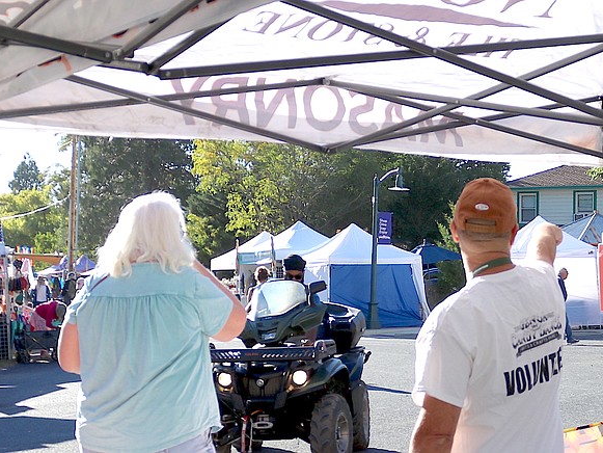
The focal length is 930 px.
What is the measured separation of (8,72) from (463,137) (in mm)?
3359

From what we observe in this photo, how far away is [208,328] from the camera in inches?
143

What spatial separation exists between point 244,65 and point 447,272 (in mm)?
34353

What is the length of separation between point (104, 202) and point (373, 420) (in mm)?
54378

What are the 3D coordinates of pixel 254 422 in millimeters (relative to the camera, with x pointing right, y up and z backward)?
(-395, -1656, -7837)

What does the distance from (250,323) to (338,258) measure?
794 inches

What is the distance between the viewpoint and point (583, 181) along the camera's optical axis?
52.7 m

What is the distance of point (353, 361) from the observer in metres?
8.57

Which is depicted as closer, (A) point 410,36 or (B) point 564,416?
(A) point 410,36

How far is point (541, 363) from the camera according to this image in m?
2.89

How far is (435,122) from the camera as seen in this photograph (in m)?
5.59

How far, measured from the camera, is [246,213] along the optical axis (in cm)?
4828

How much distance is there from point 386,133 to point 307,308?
3197 millimetres

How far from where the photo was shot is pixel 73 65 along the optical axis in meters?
2.94

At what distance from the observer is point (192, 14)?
2799 millimetres

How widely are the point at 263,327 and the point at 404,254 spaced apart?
2224cm

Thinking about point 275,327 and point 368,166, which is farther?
point 368,166

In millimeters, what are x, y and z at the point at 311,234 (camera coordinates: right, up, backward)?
(349, -262, -31092)

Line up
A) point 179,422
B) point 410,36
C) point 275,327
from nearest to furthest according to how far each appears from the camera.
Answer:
1. point 179,422
2. point 410,36
3. point 275,327

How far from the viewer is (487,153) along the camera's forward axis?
5.85 m

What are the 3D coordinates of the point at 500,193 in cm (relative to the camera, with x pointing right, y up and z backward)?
(62, 10, -285)

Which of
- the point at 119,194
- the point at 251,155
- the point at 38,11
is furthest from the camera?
the point at 119,194
